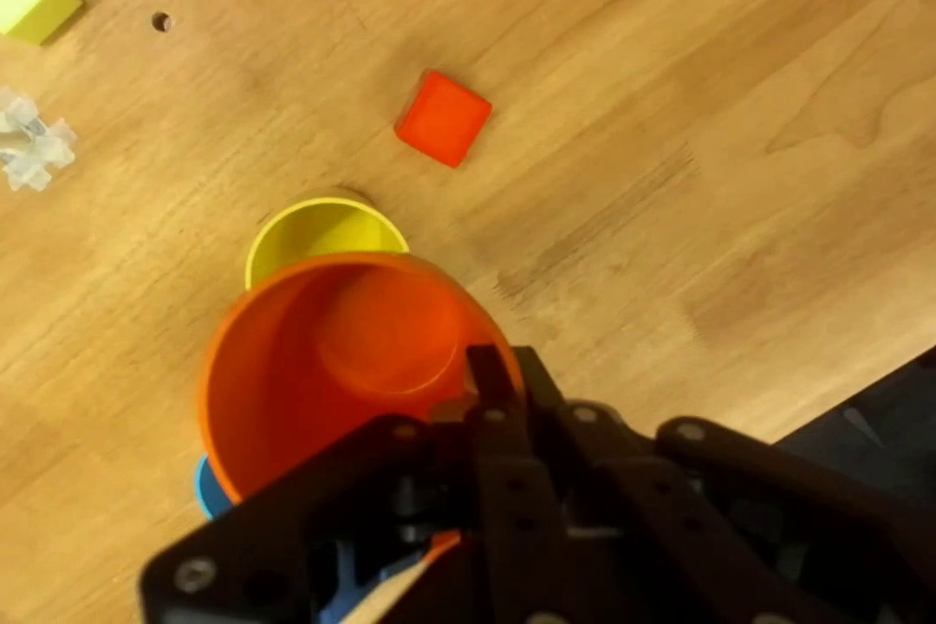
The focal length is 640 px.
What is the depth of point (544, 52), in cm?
33.7
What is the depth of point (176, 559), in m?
0.088
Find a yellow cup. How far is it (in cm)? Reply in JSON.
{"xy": [329, 224], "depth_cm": 34.4}
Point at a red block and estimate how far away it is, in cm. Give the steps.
Pixel: (440, 124)
Opposite edges: (423, 153), (461, 87)
Apparent span = √((461 − 423)² + (153 − 87)²) = 76 px
Physical span ≈ 3.7 cm
Depth = focal length × physical span ÷ apparent span = 640 × 3.7 ÷ 76 = 31.2 cm
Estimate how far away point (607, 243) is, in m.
0.379
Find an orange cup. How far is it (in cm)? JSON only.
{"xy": [341, 341], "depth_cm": 22.1}
